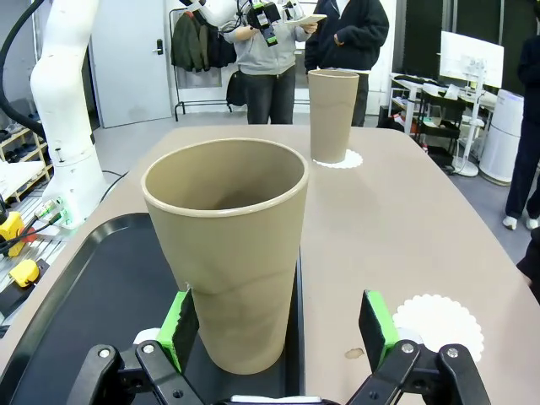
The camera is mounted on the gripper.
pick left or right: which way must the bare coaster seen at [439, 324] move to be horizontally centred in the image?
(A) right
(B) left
B
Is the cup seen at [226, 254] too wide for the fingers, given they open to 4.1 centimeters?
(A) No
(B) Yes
B
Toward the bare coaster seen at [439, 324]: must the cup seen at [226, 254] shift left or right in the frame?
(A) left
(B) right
B
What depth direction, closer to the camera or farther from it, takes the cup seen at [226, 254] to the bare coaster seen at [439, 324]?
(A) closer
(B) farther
B
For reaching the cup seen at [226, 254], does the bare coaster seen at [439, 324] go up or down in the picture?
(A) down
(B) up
B
